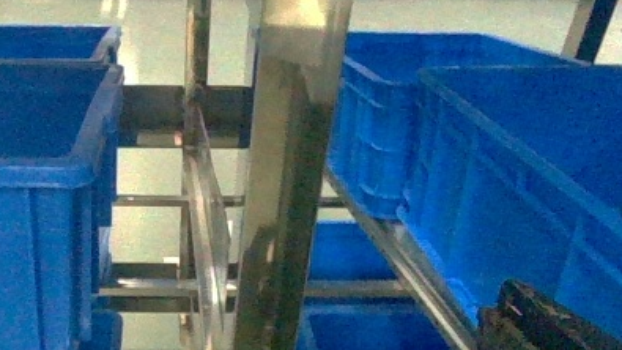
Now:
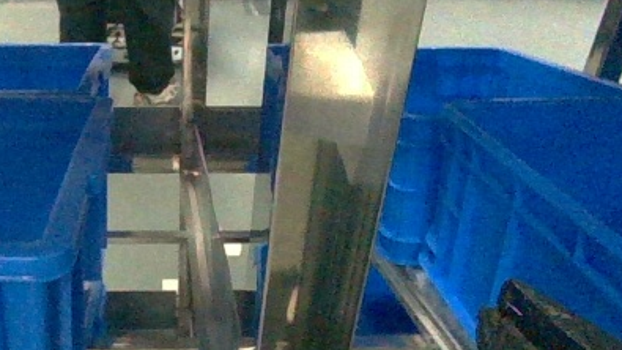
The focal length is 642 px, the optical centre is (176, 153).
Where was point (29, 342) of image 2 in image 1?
[55, 246]
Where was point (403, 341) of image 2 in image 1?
[381, 284]
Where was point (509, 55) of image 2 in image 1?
[489, 40]
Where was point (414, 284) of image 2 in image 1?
[393, 236]
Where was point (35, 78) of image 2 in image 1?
[49, 55]
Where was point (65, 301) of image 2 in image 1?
[85, 217]
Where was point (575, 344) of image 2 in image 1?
on the gripper
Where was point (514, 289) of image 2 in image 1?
on the gripper
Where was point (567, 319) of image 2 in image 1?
on the gripper
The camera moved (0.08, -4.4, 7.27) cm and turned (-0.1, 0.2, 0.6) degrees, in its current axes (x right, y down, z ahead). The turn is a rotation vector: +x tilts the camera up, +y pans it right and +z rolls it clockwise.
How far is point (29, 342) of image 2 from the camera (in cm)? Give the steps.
Same point in image 1: (55, 246)
Lens distortion: small
With the camera's turn undone = (55, 246) rotated by (0.1, -0.2, -0.6) degrees = (54, 246)
Shift in y = 246 - 342 = -96 px
Pixels from centre = 246 - 153 = 93 px
Depth = (focal length * move down - pixels from centre * move ahead) / shift = (642 * (-4.4) - 93 * 7.27) / (-96) = (-2824.8 - 676.11) / (-96) = -3500.91 / (-96) = 36.5 cm
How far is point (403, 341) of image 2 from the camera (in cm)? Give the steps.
Same point in image 1: (381, 284)
Lens distortion: small
With the camera's turn undone = (381, 284) rotated by (0.1, -0.2, -0.6) degrees = (380, 281)
Shift in y = 281 - 341 = -60 px
Pixels from centre = 281 - 153 = 128 px
Depth = (focal length * move down - pixels from centre * move ahead) / shift = (642 * (-4.4) - 128 * 7.27) / (-60) = (-2824.8 - 930.56) / (-60) = -3755.36 / (-60) = 62.6 cm
